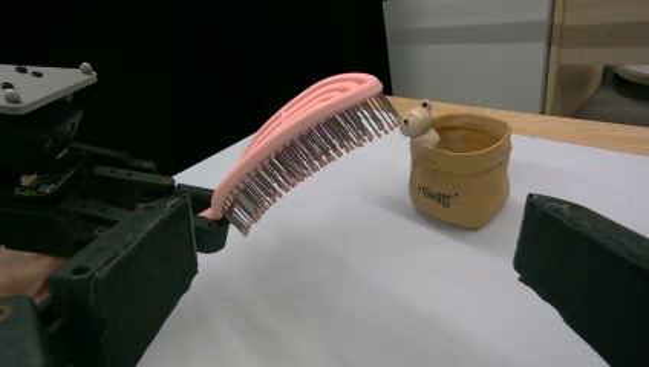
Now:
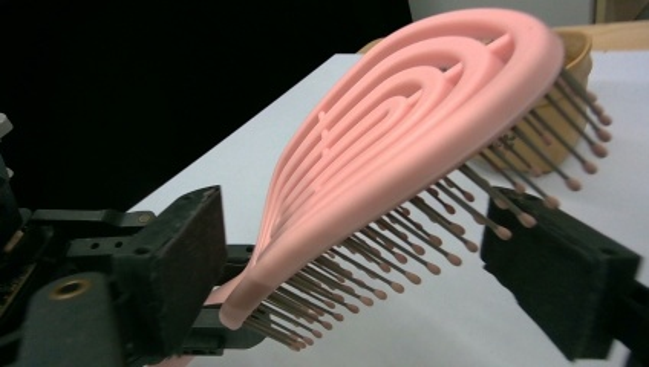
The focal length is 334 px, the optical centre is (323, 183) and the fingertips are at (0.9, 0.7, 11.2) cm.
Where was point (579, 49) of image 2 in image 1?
[503, 134]
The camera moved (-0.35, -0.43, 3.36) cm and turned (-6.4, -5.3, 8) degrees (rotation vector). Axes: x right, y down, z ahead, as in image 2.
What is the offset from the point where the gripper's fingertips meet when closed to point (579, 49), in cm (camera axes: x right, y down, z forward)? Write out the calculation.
Match in image 1: (503, 134)
Lens distortion: small
Without the rotation = (503, 134) rotated by (6.4, 5.3, -8) degrees = (539, 62)
Parallax in x = 539 - 579 = -40 px
Pixels from centre = 539 - 323 = 216 px
Depth = (focal length * move right - pixels from centre * move ahead) / parallax = (334 * (-0.35) - 216 * 3.36) / (-40) = (-116.9 - 725.76) / (-40) = -842.66 / (-40) = 21.1 cm
Right of the camera = (x - centre x) * depth / focal length = (579 - 323) * 21.1 / 334 = 16.2 cm
Down from the camera = (y - centre y) * depth / focal length = (49 - 183) * 21.1 / 334 = -8.5 cm
From the fingertips = (right, down, depth) - fingertips = (16.2, -8.5, 21.1) - (0.9, 0.7, 11.2) = (15.3, -9.2, 9.9) cm
Between the fingers? no
